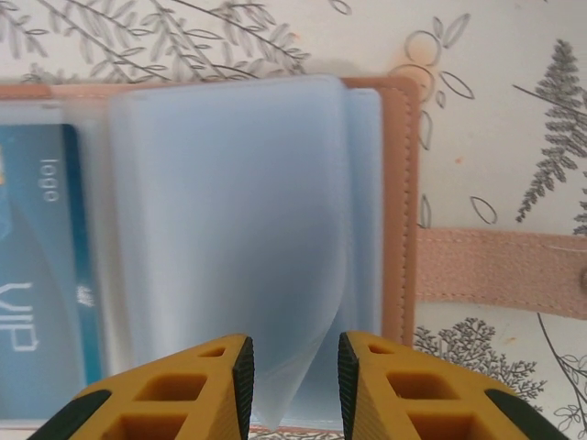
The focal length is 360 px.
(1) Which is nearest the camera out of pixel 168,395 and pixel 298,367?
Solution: pixel 168,395
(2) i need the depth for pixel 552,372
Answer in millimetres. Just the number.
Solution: 108
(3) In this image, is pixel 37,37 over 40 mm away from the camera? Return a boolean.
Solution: true
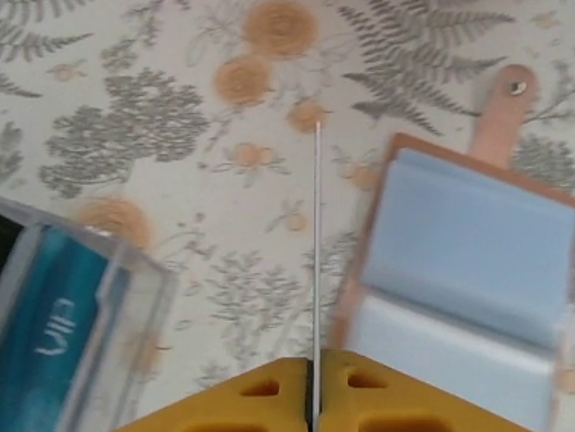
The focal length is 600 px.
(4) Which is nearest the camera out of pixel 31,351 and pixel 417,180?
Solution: pixel 31,351
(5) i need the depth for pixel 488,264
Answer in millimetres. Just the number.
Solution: 281
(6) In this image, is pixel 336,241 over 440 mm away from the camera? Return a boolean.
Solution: false
